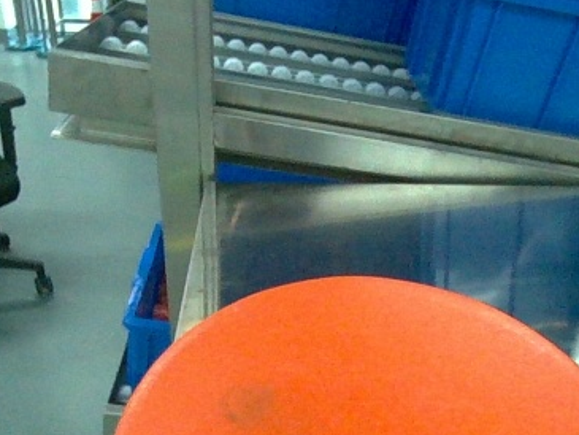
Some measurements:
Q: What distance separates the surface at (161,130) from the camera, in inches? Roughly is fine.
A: 28
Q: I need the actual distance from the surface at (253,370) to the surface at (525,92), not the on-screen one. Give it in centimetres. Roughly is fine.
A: 83
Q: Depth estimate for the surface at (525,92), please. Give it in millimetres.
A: 825
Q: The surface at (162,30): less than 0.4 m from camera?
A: No
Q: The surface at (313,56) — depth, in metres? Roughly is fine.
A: 1.15
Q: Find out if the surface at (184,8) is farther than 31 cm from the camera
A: Yes
